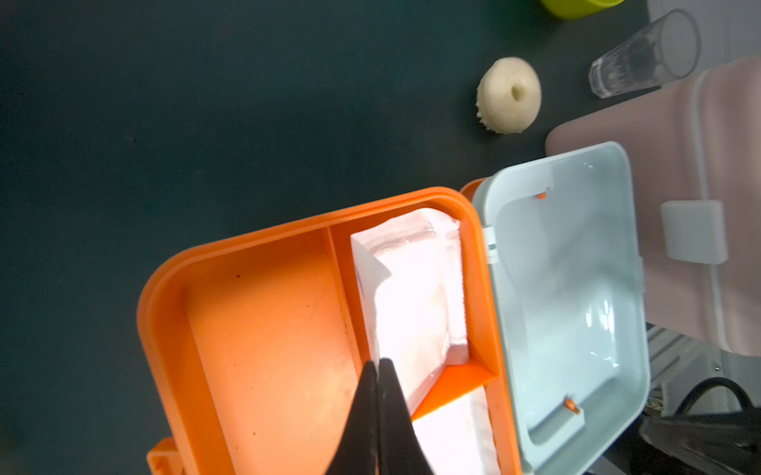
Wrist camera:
Quick one: is the cream round brush located at 508,94 under 1 inch wide? Reply YES or NO.
NO
Checking: how far is the cream round brush located at 508,94 from my camera right now? I need it in inches.
10.2
